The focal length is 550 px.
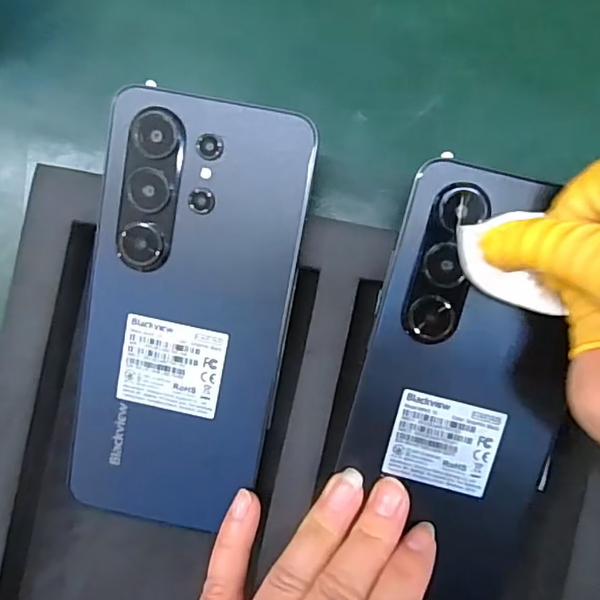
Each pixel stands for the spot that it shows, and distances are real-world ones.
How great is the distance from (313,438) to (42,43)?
0.220 meters

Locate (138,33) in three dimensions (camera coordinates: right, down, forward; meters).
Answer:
(-0.076, -0.124, 0.256)

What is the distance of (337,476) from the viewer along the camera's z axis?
0.214 m

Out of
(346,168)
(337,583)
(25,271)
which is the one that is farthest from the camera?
(346,168)

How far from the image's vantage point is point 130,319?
8.37 inches

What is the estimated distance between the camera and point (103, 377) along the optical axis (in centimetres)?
21.7

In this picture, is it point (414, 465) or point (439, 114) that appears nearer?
point (414, 465)

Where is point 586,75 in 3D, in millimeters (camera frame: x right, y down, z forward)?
(123, -97, 236)

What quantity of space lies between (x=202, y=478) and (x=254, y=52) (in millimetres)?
187

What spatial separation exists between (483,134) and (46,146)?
19.9 cm

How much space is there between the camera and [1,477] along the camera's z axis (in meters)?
0.217

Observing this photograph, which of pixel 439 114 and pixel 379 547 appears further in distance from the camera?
pixel 439 114

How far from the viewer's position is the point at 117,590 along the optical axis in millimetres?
235

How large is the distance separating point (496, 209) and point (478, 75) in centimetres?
7.8

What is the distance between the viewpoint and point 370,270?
0.212 meters

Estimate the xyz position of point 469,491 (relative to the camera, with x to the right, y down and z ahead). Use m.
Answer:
(0.066, 0.075, 0.214)

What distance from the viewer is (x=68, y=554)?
0.236 meters

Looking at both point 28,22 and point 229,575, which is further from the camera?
point 28,22

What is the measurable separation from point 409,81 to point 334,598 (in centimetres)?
21.0

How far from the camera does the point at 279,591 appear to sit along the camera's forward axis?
197 mm

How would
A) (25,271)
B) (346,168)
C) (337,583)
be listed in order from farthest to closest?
(346,168) > (25,271) > (337,583)

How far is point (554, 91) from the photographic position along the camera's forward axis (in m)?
0.235

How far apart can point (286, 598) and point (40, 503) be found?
0.380ft
